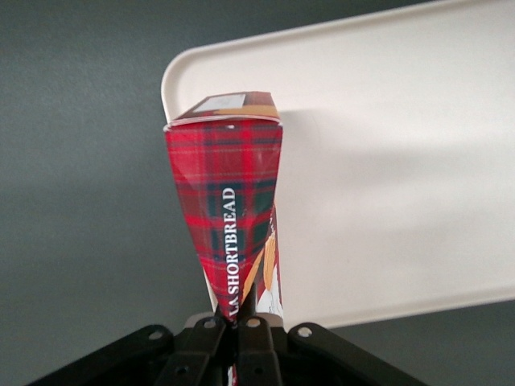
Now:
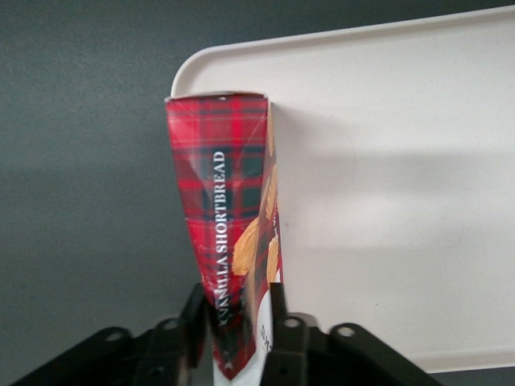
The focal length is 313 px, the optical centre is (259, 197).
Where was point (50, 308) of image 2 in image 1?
[68, 282]
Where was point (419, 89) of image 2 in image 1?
[369, 75]
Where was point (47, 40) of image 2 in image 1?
[55, 51]
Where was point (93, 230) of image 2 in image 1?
[102, 211]
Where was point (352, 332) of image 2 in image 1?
on the gripper
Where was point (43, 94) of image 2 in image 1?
[54, 96]
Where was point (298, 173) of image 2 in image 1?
hidden
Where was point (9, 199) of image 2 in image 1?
[28, 188]
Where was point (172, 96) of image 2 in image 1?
[163, 92]
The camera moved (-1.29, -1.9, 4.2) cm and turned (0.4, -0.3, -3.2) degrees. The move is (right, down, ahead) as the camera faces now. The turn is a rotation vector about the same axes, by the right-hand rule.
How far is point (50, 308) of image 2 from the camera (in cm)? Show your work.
Same point in image 1: (68, 282)
Lens distortion: small
Corrected for the turn = (68, 282) rotated by (-0.4, 0.3, 3.2) degrees = (65, 273)
Shift in y = 273 - 308 = -35 px
Pixels from centre = 273 - 197 = 76 px
Depth = (focal length * move down - pixels from centre * move ahead) / shift = (313 * (-1.9) - 76 * 4.2) / (-35) = (-594.7 - 319.2) / (-35) = -913.9 / (-35) = 26.1 cm
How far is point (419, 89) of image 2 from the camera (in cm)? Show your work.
Same point in image 1: (369, 75)
Lens distortion: small
Corrected for the turn = (369, 75) rotated by (-0.4, 0.3, 3.2) degrees = (377, 84)
Shift in x = 377 - 419 = -42 px
Pixels from centre = 377 - 259 = 118 px
Depth = (focal length * move right - pixels from centre * move ahead) / shift = (313 * (-1.29) - 118 * 4.2) / (-42) = (-403.77 - 495.6) / (-42) = -899.37 / (-42) = 21.4 cm
